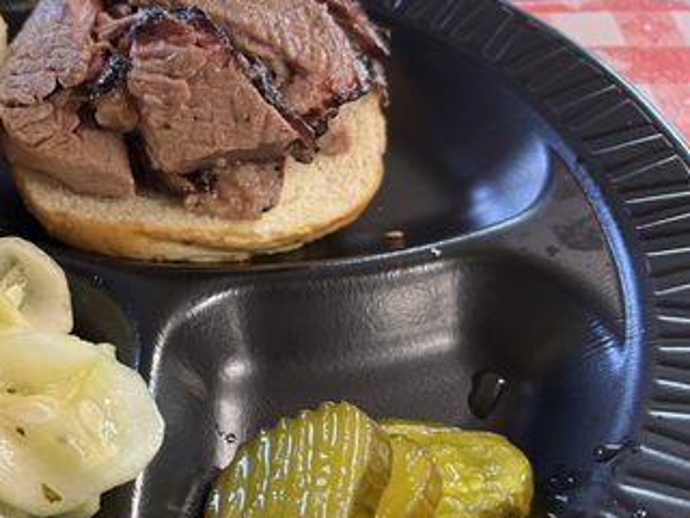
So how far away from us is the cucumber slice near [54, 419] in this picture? 15.0 inches
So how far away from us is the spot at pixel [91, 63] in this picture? 17.7 inches
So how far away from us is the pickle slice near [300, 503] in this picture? 14.5 inches
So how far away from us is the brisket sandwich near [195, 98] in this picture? 17.4 inches
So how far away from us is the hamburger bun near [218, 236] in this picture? 17.8 inches
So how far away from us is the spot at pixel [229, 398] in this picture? 17.3 inches
